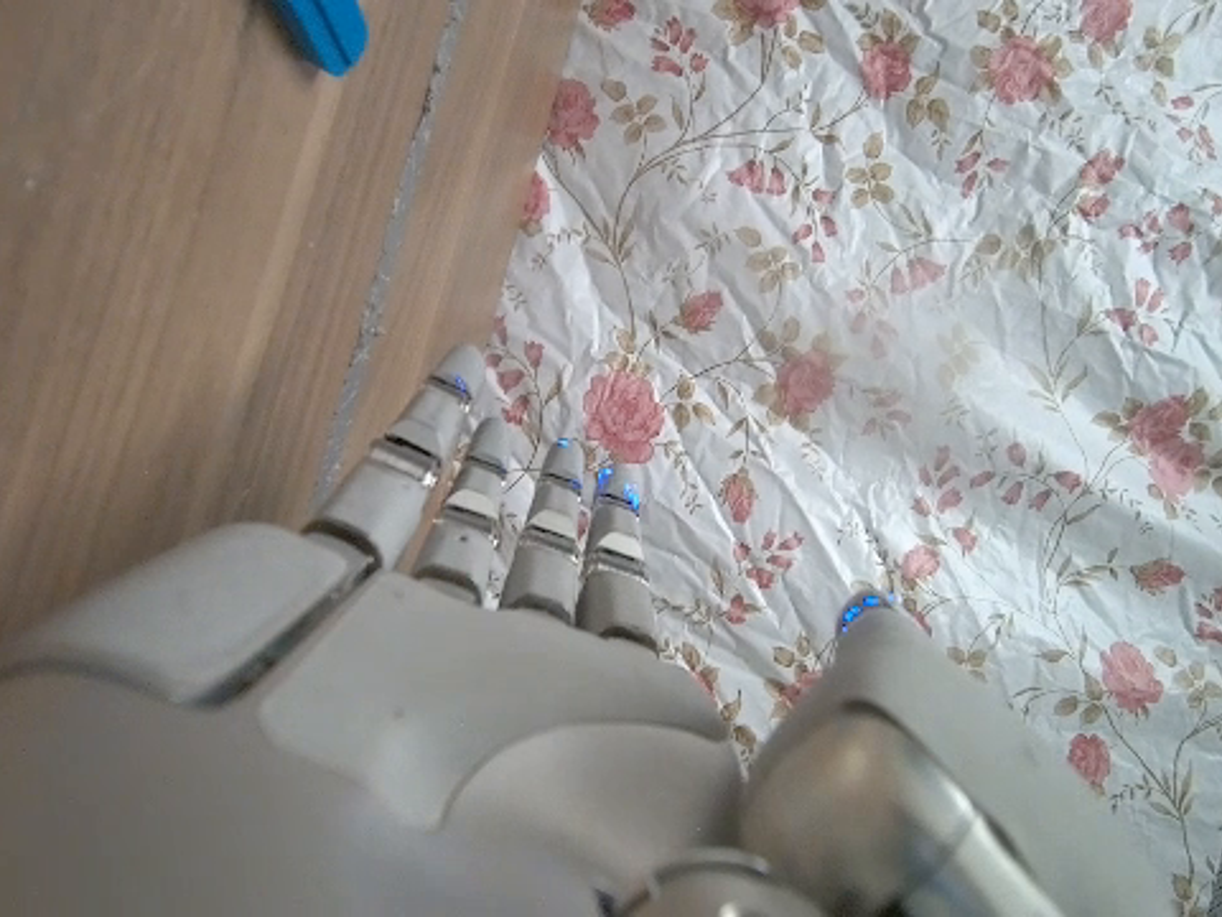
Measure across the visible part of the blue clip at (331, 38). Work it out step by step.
Physical span ≈ 2.3 cm
Edges: (291, 38), (367, 38)
Apparent span = 367 - 291 = 76 px
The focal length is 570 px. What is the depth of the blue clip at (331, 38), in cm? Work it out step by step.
Depth = focal length × physical span / apparent span = 570 × 2.3 / 76 = 17.2 cm
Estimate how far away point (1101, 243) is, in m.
0.532
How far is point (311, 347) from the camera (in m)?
0.218
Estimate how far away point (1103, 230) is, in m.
0.530
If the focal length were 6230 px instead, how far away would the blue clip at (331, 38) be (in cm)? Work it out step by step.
Depth = focal length × physical span / apparent span = 6230 × 2.3 / 76 = 188.5 cm
